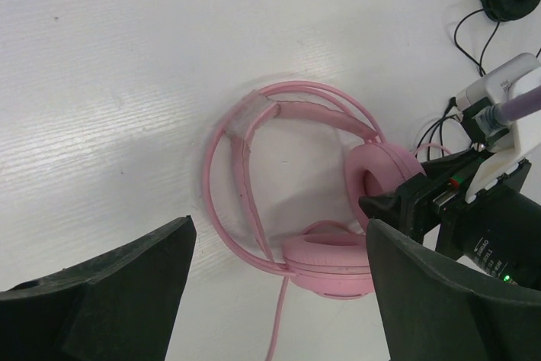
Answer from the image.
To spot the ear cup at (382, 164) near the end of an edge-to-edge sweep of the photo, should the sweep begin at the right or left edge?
left

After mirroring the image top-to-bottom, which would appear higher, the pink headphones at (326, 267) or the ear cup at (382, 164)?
the pink headphones

